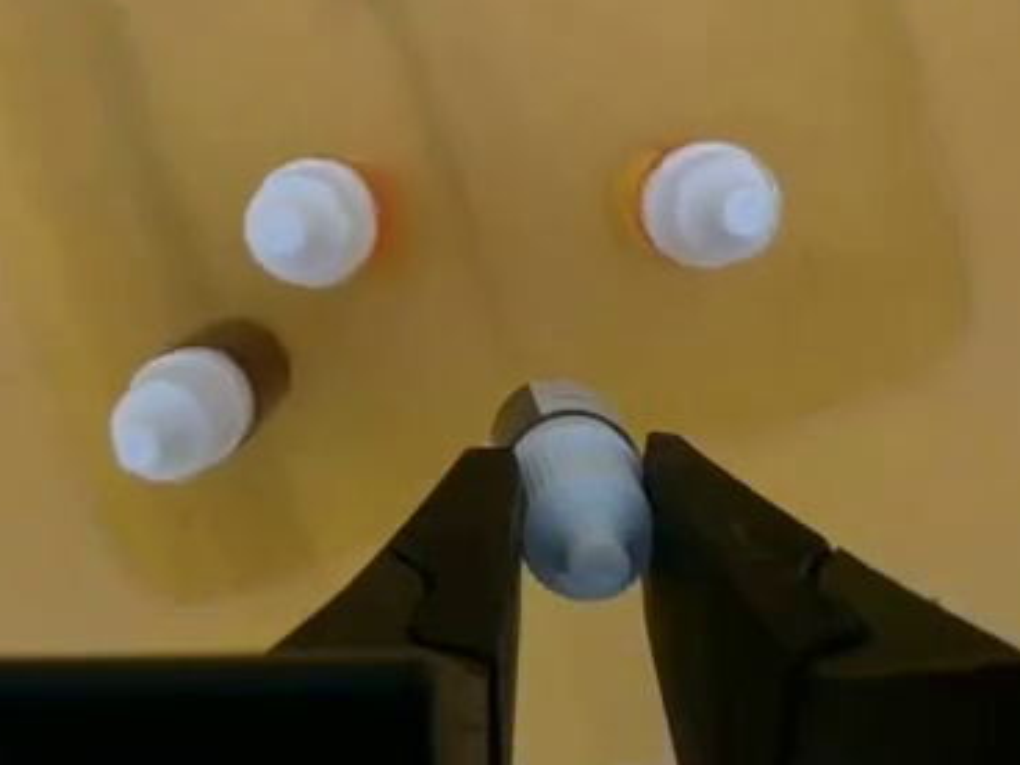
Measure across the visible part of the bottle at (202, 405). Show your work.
Actual size ≈ 1.7 cm
Edges: (155, 358), (240, 442)
Size in the image = √((240 − 155)² + (442 − 358)²) = 120 px
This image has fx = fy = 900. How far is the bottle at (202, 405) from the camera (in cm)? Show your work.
Distance = focal length × actual size ÷ size in the image = 900 × 1.7 ÷ 120 = 12.8 cm
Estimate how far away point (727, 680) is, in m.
0.072
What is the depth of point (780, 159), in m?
0.155
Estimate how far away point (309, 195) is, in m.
0.116
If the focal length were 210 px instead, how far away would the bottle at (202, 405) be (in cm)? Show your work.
Distance = focal length × actual size ÷ size in the image = 210 × 1.7 ÷ 120 = 3.0 cm
